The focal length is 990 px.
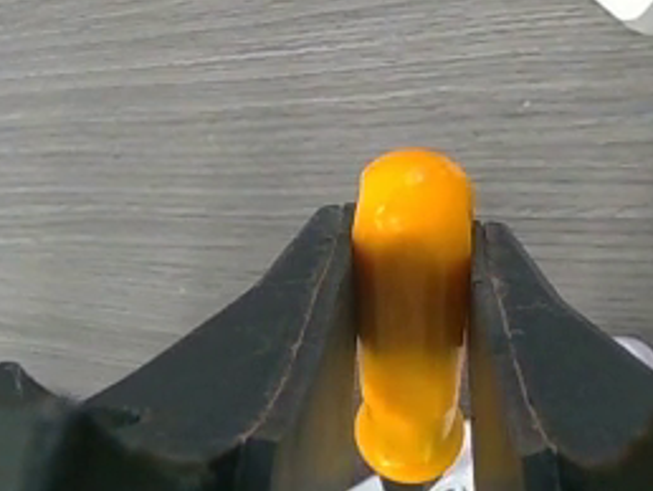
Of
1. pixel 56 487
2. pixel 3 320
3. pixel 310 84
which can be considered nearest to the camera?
pixel 56 487

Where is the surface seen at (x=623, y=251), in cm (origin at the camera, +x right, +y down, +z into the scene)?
(7.7, 0.2, 25.3)

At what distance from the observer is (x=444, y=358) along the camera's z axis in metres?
0.14

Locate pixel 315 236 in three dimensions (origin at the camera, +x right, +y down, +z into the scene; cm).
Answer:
(-0.1, -0.1, 13.3)

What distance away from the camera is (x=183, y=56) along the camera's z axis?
355 millimetres

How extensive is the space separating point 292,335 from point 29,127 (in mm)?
333

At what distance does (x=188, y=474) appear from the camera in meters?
0.05

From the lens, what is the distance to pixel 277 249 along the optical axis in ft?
1.06

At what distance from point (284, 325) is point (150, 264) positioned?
0.26 metres

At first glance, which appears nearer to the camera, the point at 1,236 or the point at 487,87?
the point at 487,87

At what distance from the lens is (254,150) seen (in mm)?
332

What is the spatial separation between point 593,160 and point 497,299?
165 mm

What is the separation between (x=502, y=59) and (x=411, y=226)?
0.542 ft

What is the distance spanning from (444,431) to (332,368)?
67mm

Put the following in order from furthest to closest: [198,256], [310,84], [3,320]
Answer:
[3,320]
[198,256]
[310,84]

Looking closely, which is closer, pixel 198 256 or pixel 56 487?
pixel 56 487

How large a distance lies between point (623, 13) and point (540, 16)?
39 millimetres

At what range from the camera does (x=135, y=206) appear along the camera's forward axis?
0.36 metres

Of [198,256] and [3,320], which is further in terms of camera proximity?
[3,320]

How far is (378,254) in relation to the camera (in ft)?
0.42

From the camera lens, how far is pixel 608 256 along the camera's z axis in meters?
0.26

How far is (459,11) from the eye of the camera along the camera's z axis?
28.6 cm

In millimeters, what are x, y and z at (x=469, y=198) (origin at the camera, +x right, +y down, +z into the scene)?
(19, -6, 129)
